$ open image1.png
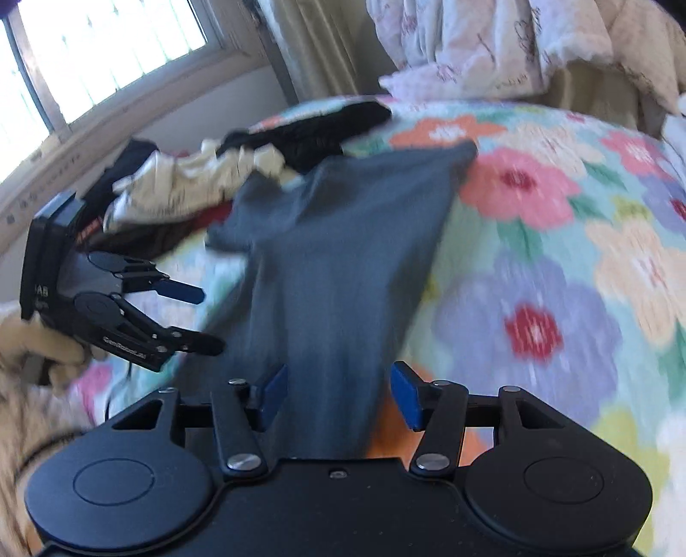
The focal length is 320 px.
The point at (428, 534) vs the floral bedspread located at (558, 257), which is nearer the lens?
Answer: point at (428, 534)
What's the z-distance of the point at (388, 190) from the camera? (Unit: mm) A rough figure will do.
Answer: 357
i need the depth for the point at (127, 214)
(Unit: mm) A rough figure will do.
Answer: 437
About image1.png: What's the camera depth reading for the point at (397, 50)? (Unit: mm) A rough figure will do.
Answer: 714
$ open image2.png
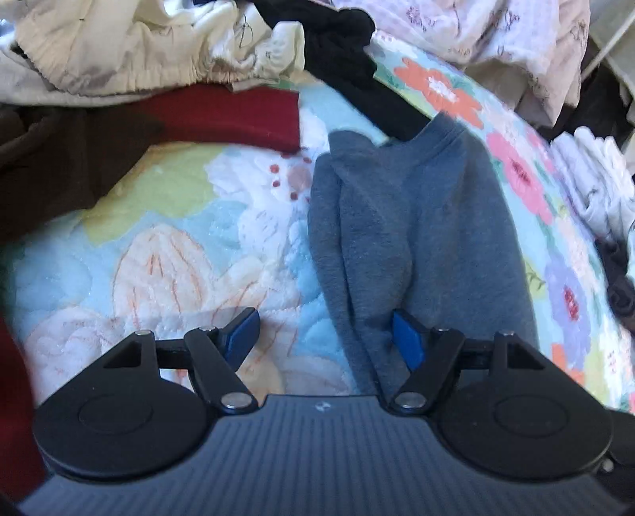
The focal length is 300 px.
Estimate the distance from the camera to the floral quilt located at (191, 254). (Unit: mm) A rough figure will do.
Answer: 144
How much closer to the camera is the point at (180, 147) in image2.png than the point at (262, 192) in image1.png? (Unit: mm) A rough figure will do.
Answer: 252
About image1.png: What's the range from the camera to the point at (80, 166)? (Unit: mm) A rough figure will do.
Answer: 694
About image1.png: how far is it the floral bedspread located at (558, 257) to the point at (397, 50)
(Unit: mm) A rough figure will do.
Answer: 843
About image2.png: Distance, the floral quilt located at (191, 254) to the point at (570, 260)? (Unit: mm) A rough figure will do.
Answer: 479
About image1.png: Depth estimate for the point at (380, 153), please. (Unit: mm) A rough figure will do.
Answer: 404
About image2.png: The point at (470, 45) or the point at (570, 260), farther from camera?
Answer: point at (470, 45)
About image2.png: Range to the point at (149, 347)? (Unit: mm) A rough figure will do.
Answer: 78
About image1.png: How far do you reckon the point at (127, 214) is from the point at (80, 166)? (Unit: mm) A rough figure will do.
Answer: 592
